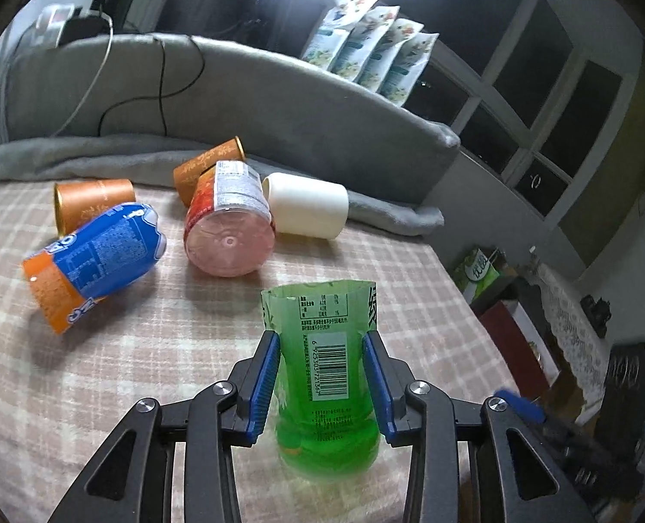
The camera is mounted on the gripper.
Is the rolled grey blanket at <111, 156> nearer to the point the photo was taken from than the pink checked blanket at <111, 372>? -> No.
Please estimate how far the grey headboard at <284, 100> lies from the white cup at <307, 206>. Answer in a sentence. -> My estimate is 16.1 cm.
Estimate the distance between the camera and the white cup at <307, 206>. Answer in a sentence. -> It's about 29.2 cm away.
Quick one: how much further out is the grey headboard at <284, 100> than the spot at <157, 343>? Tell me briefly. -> Roughly 14.1 cm.
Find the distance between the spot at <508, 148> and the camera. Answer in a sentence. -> That's 135.3 cm.
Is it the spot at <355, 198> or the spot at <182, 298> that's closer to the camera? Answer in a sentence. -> The spot at <182, 298> is closest.
